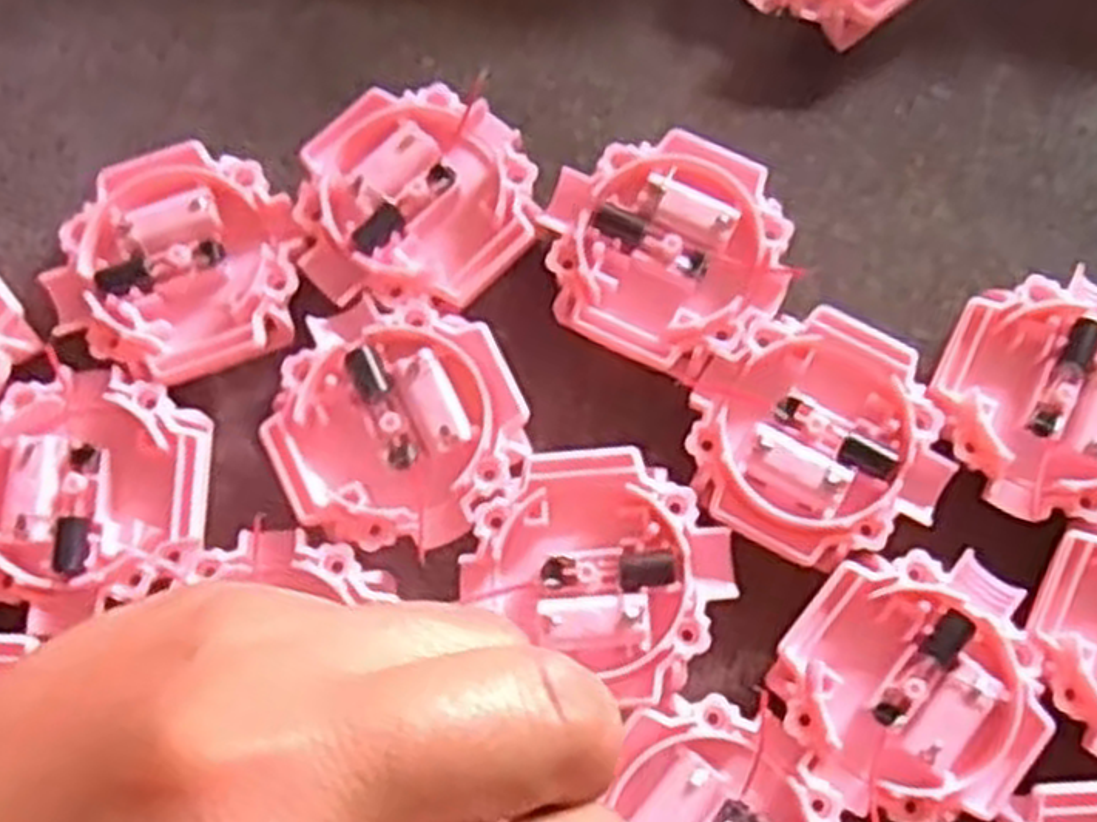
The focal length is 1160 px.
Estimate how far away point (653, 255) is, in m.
0.255
